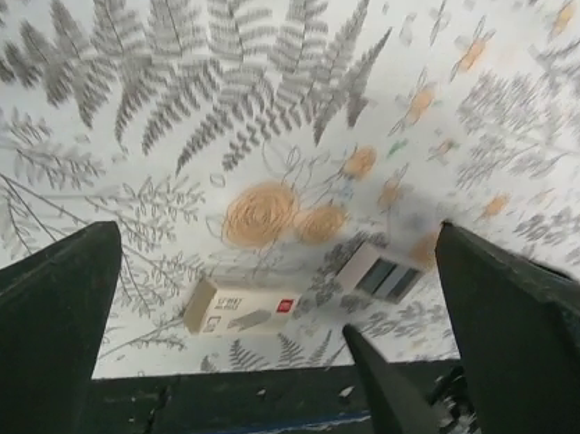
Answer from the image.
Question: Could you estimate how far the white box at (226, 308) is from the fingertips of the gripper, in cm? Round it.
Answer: approx. 13 centimeters

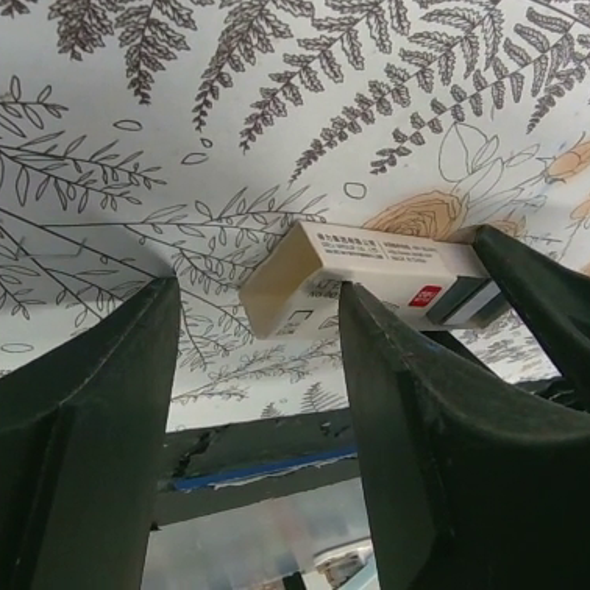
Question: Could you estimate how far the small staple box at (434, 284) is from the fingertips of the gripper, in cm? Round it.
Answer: approx. 6 centimeters

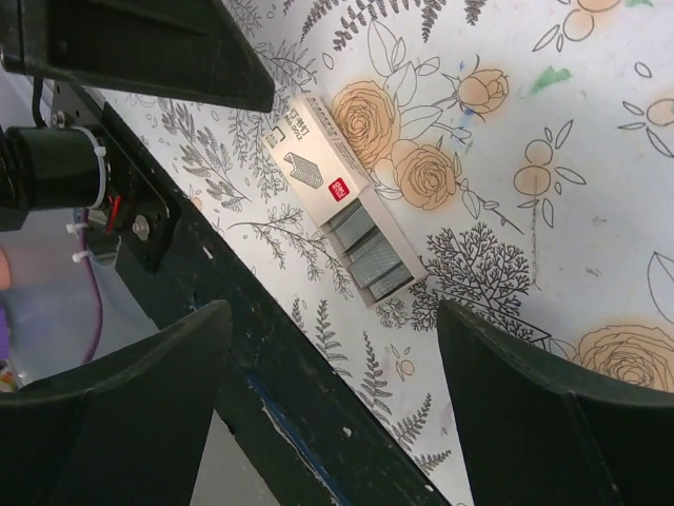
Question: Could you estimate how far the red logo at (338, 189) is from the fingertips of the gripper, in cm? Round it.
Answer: approx. 6 centimeters

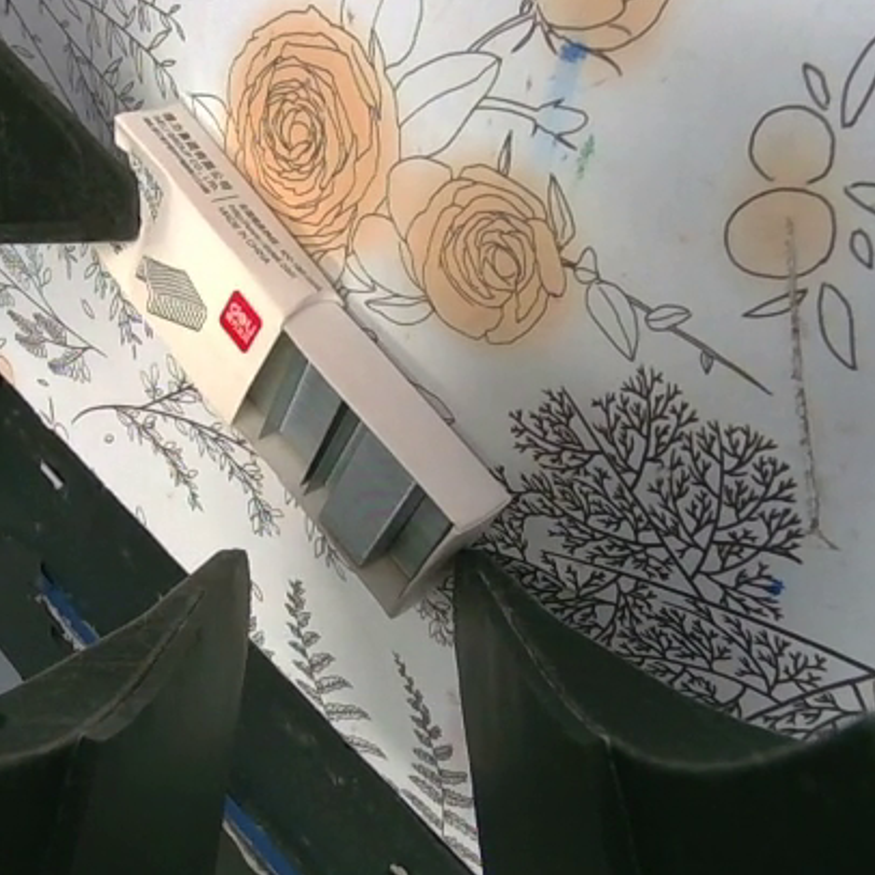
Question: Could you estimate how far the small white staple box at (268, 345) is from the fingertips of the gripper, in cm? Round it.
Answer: approx. 4 centimeters

